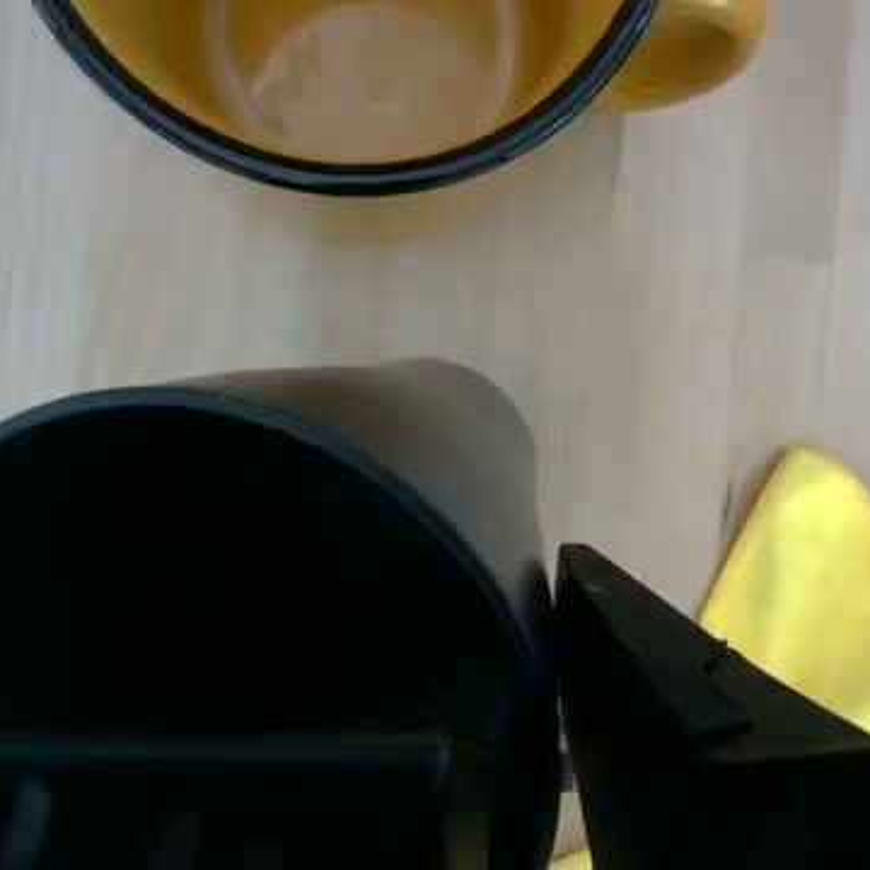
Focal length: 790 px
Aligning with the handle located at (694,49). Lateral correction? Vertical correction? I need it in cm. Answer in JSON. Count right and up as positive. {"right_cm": 4.5, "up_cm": 8.1}
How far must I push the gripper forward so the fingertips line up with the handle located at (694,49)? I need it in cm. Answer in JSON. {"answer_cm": 11.2}
